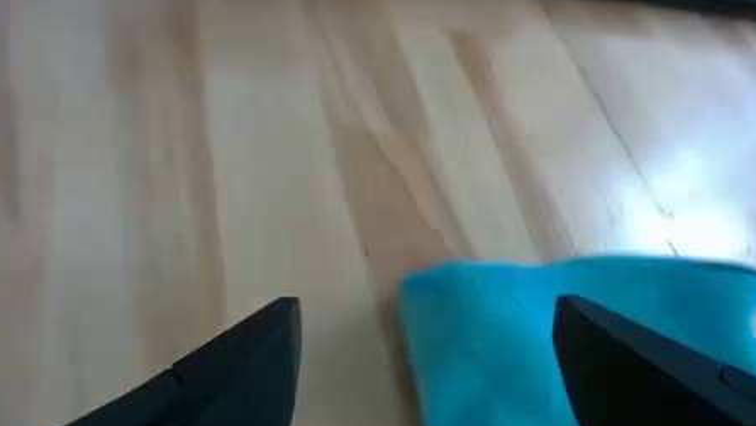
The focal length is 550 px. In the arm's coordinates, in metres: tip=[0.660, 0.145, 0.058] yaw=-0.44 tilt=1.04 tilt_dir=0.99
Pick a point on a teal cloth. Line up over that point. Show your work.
Teal cloth: pixel (478, 306)
Going straight down, the gripper lands at: (380, 418)
Error right in the picture ≈ 0.023 m
Error up in the picture ≈ 0.027 m
Picture right, in the arm's axes = (cos(yaw), sin(yaw)) = (cos(-0.44), sin(-0.44)) = (0.905, -0.426)
Picture up, in the arm's axes = (-sin(yaw), cos(yaw)) = (0.426, 0.905)
Move = error right × picture right + error up × picture up = 0.023 × (0.905, -0.426) + 0.027 × (0.426, 0.905) = (0.032, 0.015) m
Target = tip + move = (0.660, 0.145) + (0.032, 0.015) = (0.692, 0.160) m
Length of the move = √(0.032² + 0.015²) = 0.035 m
Lined up already (within 0.02 m)? 0.035 ≥ 0.02, so no
